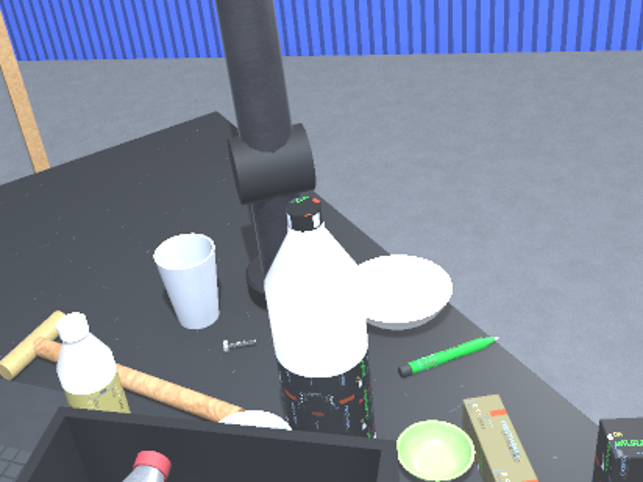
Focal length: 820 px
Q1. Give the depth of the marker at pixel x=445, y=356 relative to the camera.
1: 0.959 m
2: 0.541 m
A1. 1

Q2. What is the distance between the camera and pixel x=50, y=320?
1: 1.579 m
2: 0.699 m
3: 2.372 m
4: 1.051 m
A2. 4

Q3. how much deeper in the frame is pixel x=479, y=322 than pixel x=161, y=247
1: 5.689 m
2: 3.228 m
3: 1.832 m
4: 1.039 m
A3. 4

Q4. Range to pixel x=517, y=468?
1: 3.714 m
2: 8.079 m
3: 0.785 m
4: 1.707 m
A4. 3

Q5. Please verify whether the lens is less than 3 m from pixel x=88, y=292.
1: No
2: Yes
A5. 2

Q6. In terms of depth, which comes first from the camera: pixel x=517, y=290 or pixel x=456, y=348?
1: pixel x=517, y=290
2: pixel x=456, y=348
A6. 2

